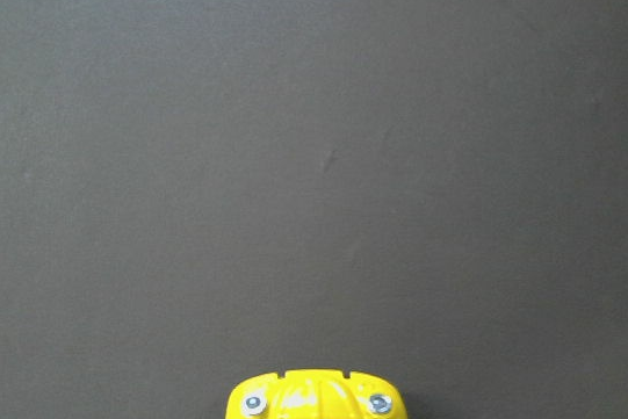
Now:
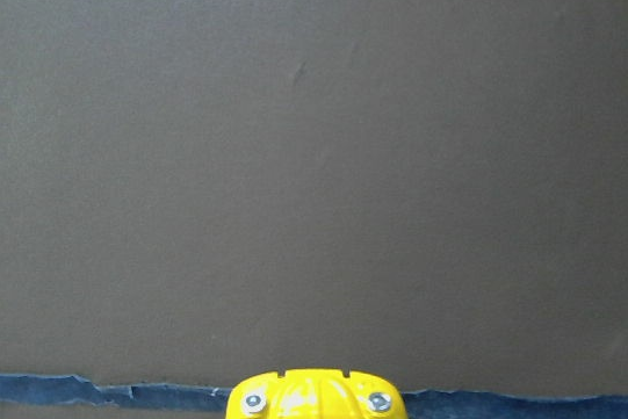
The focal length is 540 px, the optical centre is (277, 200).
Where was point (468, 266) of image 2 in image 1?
[503, 364]
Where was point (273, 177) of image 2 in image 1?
[303, 269]
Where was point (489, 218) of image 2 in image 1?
[524, 314]
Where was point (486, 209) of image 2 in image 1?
[522, 305]
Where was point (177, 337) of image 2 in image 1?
out of view
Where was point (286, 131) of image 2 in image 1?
[316, 221]
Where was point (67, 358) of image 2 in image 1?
out of view
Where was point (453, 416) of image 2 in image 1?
out of view
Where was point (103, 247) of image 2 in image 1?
[129, 342]
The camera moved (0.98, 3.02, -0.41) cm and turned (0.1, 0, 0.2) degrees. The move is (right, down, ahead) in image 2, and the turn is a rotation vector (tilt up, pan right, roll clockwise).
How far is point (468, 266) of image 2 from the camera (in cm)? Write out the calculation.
Match in image 1: (503, 364)
Lens distortion: small
Corrected for the turn = (503, 364) rotated by (-0.1, 0, -0.2) degrees = (504, 364)
Shift in y = 364 - 266 = 98 px
Pixels from centre = 364 - 200 = 164 px
Depth = (focal length * move down - pixels from centre * move ahead) / shift = (540 * 3.02 - 164 * (-0.41)) / 98 = (1630.8 - (-67.24)) / 98 = 1698.04 / 98 = 17.3 cm
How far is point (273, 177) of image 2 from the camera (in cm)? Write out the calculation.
Match in image 1: (303, 269)
Lens distortion: small
Corrected for the turn = (303, 269) rotated by (-0.1, 0, -0.2) degrees = (303, 270)
Shift in y = 270 - 177 = 93 px
Pixels from centre = 270 - 200 = 70 px
Depth = (focal length * move down - pixels from centre * move ahead) / shift = (540 * 3.02 - 70 * (-0.41)) / 93 = (1630.8 - (-28.7)) / 93 = 1659.5 / 93 = 17.8 cm
